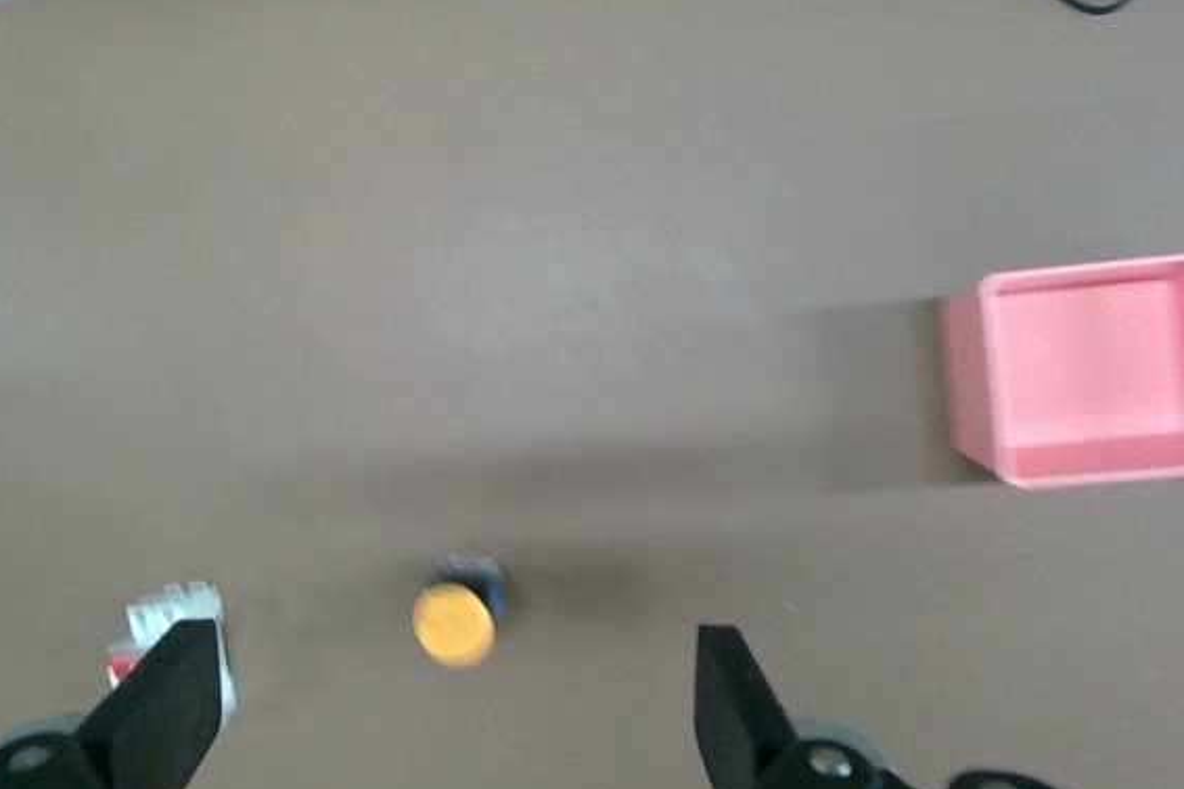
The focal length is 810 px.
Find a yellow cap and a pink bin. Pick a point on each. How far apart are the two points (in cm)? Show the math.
Yellow cap: pixel (452, 620), depth ≈ 42.8 cm
Pink bin: pixel (1065, 356), depth ≈ 46.8 cm
Offset across the image ≈ 38.0 cm
Depth offset = 46.8 − 42.8 = 4.0 cm
Total distance = √(offset across the image² + depth offset²) = √(38.0² + 4.0²) = 38.2 cm
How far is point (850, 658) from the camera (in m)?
0.477
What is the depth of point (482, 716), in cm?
49.7
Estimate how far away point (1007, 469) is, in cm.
41.8
